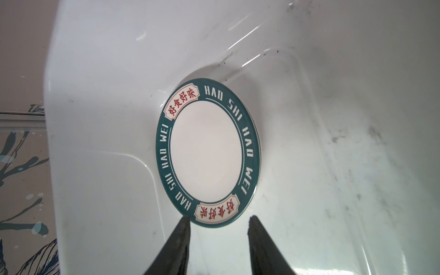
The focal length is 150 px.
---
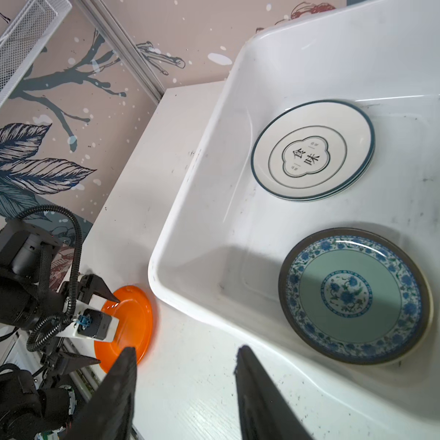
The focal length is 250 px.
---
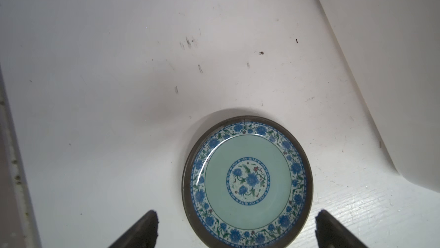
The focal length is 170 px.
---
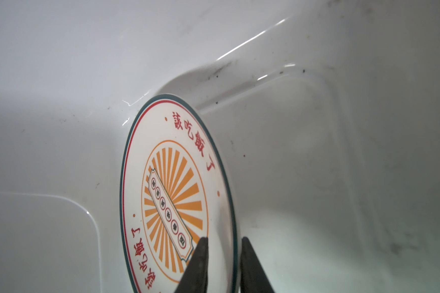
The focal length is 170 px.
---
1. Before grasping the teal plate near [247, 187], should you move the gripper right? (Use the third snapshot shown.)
yes
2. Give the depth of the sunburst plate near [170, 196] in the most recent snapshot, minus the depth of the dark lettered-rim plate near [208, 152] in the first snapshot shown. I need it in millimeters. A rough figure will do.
-59 mm
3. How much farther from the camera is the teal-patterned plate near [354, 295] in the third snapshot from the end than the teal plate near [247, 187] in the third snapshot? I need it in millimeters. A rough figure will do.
95 mm
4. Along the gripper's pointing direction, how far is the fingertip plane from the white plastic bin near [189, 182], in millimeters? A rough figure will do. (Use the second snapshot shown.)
273 mm
